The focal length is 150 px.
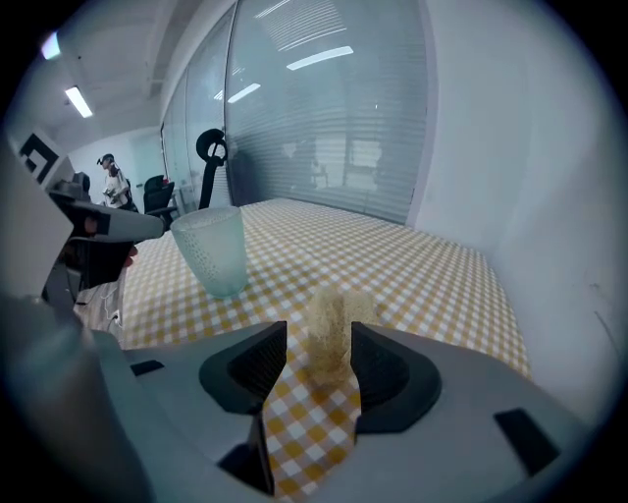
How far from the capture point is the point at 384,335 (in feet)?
0.243

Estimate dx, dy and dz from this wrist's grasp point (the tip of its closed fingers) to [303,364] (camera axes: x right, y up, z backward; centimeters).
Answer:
(-0.3, -4.4, -0.2)

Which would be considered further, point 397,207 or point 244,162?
point 244,162

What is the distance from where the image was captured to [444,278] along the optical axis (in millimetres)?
203

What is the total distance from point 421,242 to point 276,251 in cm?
33.4

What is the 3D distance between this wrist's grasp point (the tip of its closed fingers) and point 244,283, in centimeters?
11.5

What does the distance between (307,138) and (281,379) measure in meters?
0.665

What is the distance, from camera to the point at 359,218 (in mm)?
433

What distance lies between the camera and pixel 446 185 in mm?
292

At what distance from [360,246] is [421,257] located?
12.5 centimetres

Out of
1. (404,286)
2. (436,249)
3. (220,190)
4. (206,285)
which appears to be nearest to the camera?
(206,285)

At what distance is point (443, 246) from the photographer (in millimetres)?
302

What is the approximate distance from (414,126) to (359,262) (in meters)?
0.409

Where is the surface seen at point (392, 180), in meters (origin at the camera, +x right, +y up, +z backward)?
(0.234, 0.213, -0.391)

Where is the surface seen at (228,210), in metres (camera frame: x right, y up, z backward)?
(-0.107, 0.050, -0.164)

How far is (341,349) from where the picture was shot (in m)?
0.121

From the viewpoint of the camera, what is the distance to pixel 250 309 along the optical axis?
0.154 metres

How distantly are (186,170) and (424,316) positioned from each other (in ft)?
7.720

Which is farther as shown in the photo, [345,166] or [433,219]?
[345,166]

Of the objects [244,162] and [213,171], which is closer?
[213,171]

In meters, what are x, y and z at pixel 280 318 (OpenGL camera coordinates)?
(-0.037, -0.072, -0.147)

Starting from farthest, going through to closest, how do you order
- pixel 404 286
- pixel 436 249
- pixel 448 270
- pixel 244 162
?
pixel 244 162, pixel 436 249, pixel 448 270, pixel 404 286

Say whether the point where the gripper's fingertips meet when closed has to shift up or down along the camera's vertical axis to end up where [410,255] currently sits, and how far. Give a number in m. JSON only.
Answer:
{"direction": "up", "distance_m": 0.044}

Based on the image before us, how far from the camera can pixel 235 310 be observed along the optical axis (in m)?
0.151

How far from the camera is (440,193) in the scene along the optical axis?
1.020 feet

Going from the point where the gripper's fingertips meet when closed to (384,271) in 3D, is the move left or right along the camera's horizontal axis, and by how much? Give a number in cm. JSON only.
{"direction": "right", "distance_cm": 11.5}

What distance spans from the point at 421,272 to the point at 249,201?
36.68 inches
